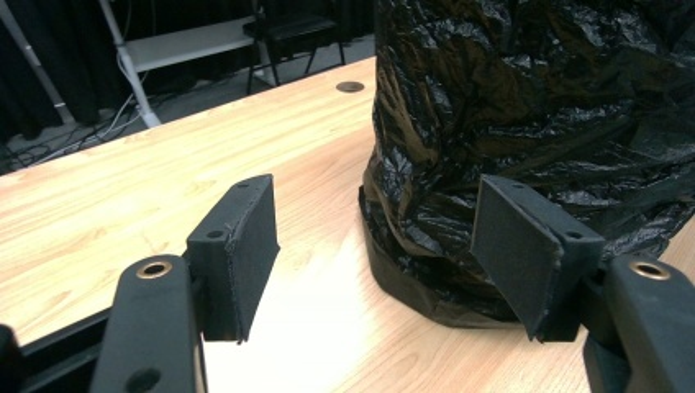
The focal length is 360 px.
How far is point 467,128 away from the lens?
193mm

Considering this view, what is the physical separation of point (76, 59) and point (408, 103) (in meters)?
2.146

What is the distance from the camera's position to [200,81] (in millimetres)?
2201

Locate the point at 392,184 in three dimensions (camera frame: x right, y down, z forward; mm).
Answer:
(31, -9, 249)

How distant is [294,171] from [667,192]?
0.336 meters

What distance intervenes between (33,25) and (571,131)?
2.169 m

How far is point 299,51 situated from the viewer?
2301 mm

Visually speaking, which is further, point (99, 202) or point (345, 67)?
point (345, 67)

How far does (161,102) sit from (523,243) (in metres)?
2.340

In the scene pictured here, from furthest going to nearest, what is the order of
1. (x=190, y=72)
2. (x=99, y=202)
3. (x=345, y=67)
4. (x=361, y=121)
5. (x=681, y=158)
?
(x=190, y=72)
(x=345, y=67)
(x=361, y=121)
(x=99, y=202)
(x=681, y=158)

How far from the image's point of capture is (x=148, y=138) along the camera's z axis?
1.619 feet

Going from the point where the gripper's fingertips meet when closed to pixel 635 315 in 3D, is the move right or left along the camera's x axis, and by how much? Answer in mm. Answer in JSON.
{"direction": "right", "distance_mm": 37}

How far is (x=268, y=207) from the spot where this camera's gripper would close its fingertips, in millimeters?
35

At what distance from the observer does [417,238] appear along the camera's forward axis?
230 millimetres

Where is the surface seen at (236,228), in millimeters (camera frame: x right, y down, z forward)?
(-24, 7, 78)

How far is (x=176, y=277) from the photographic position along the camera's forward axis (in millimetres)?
67

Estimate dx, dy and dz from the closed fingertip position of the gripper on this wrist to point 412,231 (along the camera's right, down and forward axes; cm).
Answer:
(3.2, 1.5, 11.8)

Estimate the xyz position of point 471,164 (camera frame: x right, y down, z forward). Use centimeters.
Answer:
(6.9, -1.8, 20.0)

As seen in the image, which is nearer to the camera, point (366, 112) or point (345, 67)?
point (366, 112)

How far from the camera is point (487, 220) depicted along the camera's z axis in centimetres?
10.1

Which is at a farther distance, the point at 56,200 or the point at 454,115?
the point at 56,200

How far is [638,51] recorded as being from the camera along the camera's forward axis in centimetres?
13.7

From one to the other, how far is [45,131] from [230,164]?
198.8 centimetres

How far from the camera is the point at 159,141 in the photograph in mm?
485

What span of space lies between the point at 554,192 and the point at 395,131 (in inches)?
3.95

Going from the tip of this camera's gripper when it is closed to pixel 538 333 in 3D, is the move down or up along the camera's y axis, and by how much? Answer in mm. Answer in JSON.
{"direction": "down", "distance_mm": 23}

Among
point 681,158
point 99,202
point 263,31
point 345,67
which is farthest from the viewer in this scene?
point 263,31
